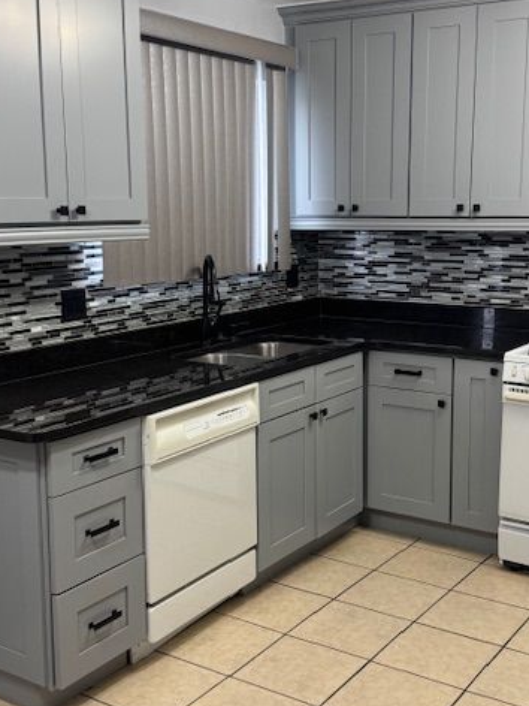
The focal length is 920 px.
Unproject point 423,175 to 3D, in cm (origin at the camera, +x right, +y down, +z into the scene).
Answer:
(70, -78, 403)

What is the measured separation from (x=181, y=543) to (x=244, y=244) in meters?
1.52

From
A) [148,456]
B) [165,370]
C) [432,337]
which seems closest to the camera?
[148,456]

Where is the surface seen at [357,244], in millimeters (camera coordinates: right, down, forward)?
(469, -544, 4584)

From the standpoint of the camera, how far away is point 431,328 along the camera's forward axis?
14.0 ft

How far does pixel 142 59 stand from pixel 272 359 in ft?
4.01

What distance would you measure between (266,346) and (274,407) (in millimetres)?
713

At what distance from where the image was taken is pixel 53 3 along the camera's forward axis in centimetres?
280

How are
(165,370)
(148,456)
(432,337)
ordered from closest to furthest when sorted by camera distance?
(148,456)
(165,370)
(432,337)

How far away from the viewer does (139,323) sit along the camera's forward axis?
369cm

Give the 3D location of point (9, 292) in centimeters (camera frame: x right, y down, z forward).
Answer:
(-87, -21, 317)

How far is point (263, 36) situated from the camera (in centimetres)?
414

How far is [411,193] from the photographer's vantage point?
13.4 ft

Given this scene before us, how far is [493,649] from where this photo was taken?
9.92ft

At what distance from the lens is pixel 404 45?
400cm

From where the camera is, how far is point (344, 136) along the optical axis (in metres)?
4.21

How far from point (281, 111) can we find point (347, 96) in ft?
1.02

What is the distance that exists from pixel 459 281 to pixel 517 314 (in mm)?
322

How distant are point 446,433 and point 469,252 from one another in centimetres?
95

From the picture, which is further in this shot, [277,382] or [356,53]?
[356,53]

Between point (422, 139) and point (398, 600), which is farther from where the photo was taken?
point (422, 139)

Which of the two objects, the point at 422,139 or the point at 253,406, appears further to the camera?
the point at 422,139

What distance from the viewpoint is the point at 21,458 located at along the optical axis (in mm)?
2528
